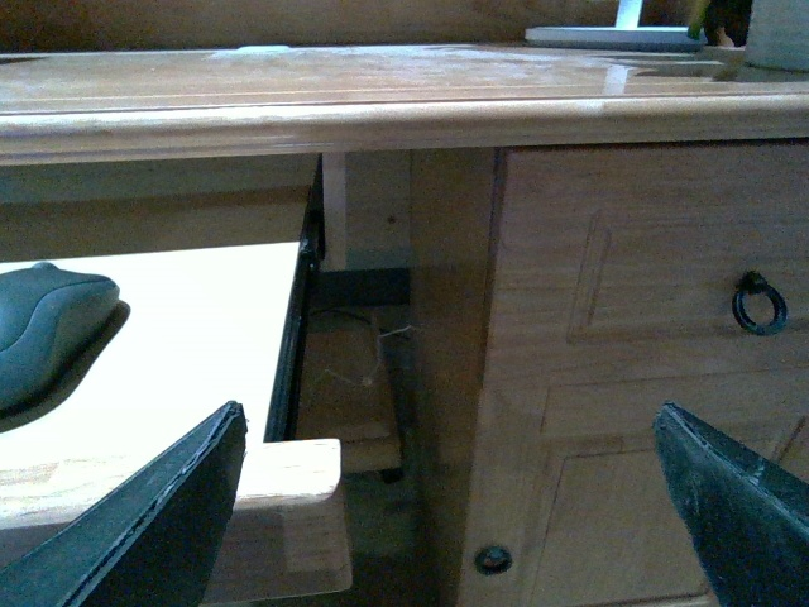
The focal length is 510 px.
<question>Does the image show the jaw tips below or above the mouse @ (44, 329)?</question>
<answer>Below.</answer>
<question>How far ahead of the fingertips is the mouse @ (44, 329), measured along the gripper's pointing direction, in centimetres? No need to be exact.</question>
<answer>9 centimetres.</answer>
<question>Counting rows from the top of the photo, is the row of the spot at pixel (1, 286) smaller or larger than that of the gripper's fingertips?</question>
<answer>Smaller.</answer>
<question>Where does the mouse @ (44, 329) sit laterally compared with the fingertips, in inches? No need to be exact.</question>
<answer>6 inches left.</answer>
